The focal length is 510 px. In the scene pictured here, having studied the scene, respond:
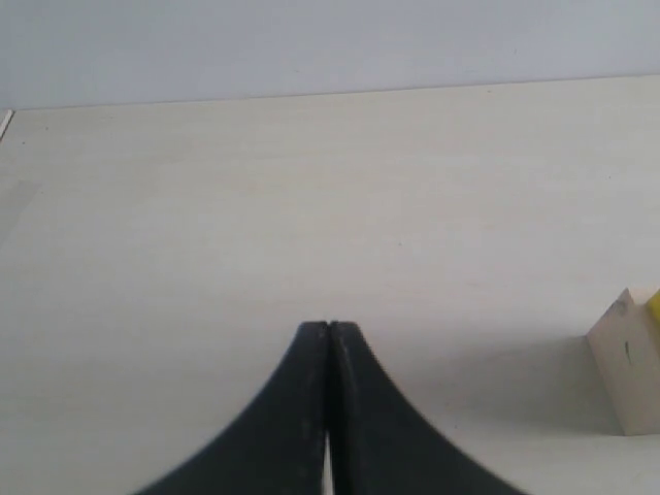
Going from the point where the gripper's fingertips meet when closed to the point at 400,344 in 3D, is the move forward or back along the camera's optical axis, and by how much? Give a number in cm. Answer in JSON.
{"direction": "forward", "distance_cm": 30.8}

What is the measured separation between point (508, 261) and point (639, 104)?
29.0cm

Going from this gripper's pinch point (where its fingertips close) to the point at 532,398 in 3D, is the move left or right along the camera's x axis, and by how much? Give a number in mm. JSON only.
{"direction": "right", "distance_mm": 157}

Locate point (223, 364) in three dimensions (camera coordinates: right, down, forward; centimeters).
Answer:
(-8.7, 11.6, 42.3)

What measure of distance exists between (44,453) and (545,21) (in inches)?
24.58

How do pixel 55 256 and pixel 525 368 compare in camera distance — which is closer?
pixel 525 368

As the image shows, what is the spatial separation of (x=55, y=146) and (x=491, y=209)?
0.49 meters

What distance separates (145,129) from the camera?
603mm

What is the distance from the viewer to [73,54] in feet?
1.87

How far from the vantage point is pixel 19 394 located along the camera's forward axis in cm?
41.4

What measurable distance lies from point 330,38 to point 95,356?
15.69 inches

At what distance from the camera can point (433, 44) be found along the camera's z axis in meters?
0.58

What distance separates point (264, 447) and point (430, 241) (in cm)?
43.6

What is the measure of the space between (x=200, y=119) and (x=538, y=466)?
492 millimetres

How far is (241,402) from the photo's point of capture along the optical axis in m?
0.40

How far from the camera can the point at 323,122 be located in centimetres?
60.1

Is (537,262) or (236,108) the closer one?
(537,262)

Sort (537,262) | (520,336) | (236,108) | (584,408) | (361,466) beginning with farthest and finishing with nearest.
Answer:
(236,108), (537,262), (520,336), (584,408), (361,466)

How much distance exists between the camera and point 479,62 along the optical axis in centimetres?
60.4

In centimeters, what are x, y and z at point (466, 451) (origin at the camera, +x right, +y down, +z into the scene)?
(10.1, 16.6, 37.6)

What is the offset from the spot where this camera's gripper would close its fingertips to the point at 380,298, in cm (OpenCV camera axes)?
(4.5, 3.4, 33.5)

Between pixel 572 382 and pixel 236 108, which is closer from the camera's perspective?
pixel 572 382

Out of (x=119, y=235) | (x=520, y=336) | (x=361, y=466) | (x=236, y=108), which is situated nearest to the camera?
(x=361, y=466)

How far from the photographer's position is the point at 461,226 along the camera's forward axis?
0.50m

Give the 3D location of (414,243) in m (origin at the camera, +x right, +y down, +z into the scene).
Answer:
(0.083, 0.018, 0.490)

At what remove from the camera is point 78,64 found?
582mm

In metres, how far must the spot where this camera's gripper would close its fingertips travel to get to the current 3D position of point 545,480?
0.32
